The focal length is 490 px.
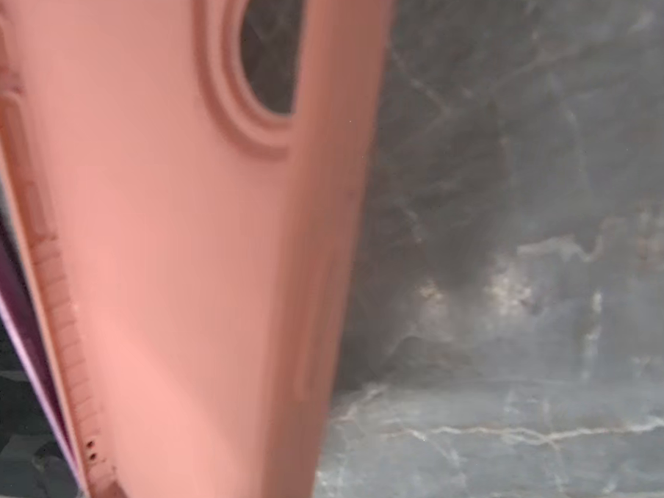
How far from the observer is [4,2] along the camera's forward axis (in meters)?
0.080

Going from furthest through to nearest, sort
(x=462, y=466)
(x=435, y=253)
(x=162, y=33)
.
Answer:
(x=462, y=466) → (x=435, y=253) → (x=162, y=33)

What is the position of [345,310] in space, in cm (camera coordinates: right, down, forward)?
(0.2, 1.2, 10.2)

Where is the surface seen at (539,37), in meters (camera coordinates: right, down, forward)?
(0.030, -0.029, 0.082)

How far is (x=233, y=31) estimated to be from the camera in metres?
0.080

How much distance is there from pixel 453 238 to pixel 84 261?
0.243 feet

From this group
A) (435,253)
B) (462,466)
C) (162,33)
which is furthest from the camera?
(462,466)

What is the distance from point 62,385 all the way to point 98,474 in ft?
0.106

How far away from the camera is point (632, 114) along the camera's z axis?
0.085 m

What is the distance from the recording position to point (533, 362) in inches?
4.13

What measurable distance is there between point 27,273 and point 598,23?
108 millimetres

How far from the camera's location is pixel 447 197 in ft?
0.304

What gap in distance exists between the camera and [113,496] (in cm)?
12.9

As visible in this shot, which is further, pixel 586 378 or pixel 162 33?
pixel 586 378

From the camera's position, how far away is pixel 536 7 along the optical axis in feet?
0.264

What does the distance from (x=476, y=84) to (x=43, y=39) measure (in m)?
0.072

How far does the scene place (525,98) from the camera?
0.280 feet

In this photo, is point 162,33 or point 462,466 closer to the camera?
point 162,33

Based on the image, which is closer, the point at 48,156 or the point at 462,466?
the point at 48,156

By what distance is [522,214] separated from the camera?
93 millimetres

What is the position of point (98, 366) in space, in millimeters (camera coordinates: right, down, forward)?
(-57, 26, 110)

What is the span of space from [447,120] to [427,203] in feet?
0.045
